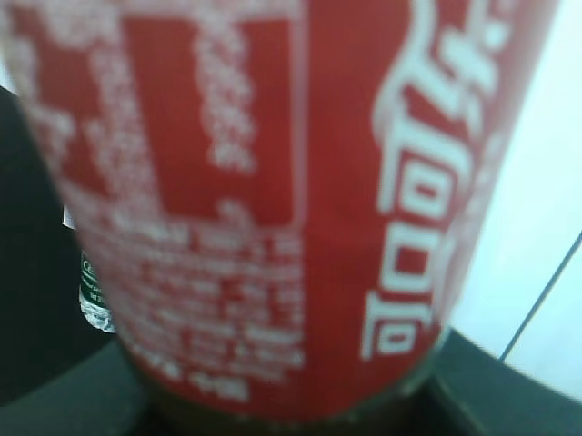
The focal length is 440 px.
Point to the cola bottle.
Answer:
(274, 201)

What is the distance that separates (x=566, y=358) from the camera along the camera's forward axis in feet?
1.059

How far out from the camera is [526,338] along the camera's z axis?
331 millimetres

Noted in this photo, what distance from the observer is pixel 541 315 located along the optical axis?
33.5 cm

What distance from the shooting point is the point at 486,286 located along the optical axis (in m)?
0.339

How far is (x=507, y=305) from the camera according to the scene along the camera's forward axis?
33.8 centimetres

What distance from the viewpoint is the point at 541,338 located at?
0.330 metres

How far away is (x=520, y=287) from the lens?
1.096 feet
